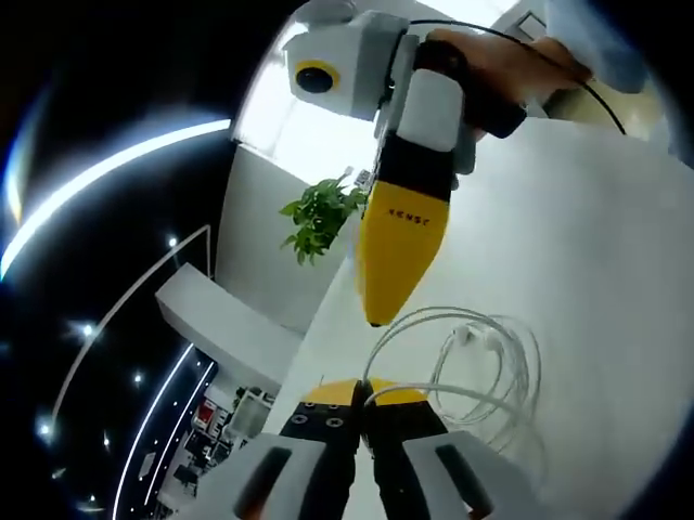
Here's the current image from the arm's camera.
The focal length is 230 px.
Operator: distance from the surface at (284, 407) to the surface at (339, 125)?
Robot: 2152mm
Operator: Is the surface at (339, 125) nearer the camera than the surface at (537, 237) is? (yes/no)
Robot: no
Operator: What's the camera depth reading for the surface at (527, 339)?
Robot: 102mm
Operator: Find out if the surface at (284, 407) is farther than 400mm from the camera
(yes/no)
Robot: yes
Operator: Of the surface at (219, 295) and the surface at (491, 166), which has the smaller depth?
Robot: the surface at (491, 166)
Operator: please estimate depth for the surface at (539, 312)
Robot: 104mm
